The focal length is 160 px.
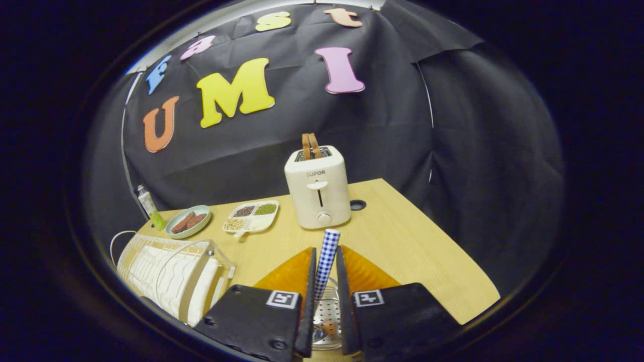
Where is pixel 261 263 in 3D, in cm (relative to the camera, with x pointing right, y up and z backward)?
(-12.6, -17.5, -26.1)

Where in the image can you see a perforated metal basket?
(326, 314)

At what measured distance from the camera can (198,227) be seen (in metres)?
0.357

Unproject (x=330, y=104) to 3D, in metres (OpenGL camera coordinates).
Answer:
(0.016, 0.361, -0.562)

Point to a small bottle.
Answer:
[150,206]

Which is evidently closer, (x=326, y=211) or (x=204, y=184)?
(x=326, y=211)

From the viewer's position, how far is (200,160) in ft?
1.809

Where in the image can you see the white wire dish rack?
(166, 274)

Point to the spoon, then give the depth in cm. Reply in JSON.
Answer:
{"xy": [329, 241], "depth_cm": 10.7}

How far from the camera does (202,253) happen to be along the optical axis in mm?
172

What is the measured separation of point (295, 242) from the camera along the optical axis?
1.049 feet

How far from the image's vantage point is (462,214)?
1.666 ft

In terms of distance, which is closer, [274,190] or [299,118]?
[299,118]

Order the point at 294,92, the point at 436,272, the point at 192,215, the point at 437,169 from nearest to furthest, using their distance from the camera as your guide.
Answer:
1. the point at 436,272
2. the point at 192,215
3. the point at 294,92
4. the point at 437,169

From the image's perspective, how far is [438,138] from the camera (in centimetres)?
59.5

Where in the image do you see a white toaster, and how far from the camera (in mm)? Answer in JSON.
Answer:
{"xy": [318, 193], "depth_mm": 310}

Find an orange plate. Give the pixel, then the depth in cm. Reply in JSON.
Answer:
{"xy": [369, 275], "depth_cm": 8.7}

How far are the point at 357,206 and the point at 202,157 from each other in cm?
67.8

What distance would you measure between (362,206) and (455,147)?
1.704 ft

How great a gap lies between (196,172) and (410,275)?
0.851 metres

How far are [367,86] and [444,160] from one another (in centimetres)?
50.8

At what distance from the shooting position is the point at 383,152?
2.170 feet

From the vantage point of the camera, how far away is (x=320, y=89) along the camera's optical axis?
1.742 ft
